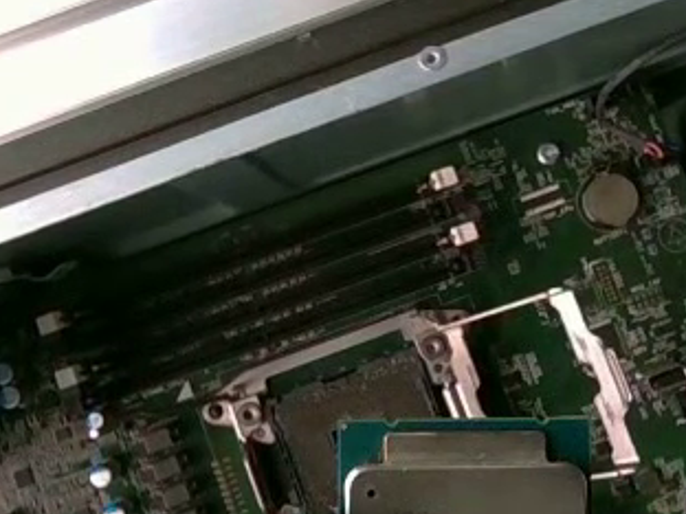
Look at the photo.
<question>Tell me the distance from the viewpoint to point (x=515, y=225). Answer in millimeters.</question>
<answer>It's 315 mm away.</answer>
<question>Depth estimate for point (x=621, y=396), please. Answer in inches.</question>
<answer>I'd estimate 11.9 in.</answer>
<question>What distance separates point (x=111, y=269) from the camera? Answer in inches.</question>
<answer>Its depth is about 12.9 in.</answer>
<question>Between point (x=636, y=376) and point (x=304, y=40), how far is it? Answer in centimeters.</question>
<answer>approx 19.6 cm</answer>
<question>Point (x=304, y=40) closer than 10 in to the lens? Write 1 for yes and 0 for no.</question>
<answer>1</answer>
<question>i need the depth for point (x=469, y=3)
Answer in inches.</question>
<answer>The depth is 6.7 in.</answer>
